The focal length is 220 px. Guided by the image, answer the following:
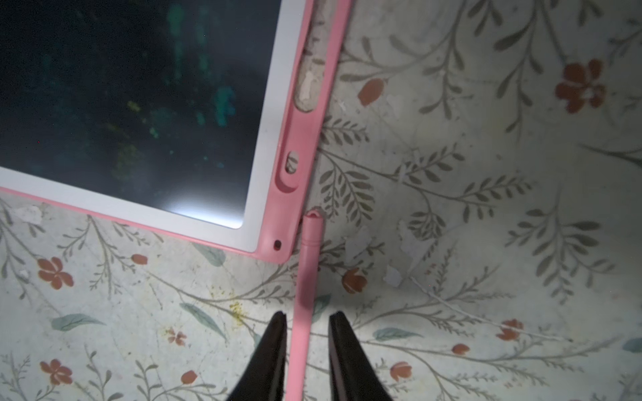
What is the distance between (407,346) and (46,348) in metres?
0.200

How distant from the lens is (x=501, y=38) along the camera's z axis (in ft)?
0.273

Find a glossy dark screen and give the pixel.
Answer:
[138,104]

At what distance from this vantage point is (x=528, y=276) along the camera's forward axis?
4.12 inches

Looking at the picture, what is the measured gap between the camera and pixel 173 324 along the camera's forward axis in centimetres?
11.9

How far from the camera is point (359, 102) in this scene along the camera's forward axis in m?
0.090

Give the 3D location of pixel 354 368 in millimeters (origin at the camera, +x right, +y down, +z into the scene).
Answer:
(13, 47, 66)

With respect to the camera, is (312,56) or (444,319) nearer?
(312,56)

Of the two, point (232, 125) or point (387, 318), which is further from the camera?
point (387, 318)

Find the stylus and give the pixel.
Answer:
(307, 263)

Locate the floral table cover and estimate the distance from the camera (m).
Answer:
(486, 295), 0.108 m

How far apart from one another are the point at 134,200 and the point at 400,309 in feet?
0.436

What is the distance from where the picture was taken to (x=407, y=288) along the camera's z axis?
10.9cm

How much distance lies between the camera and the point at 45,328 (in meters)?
0.123

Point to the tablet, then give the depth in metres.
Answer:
(302, 134), 0.093 metres

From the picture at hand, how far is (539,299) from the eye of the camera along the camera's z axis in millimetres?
107

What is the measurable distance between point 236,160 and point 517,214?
4.88 inches

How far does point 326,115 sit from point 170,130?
0.212 feet

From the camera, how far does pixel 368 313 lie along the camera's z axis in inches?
4.45

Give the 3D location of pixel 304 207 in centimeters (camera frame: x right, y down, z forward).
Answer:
(-0.3, 0.4, 10.2)
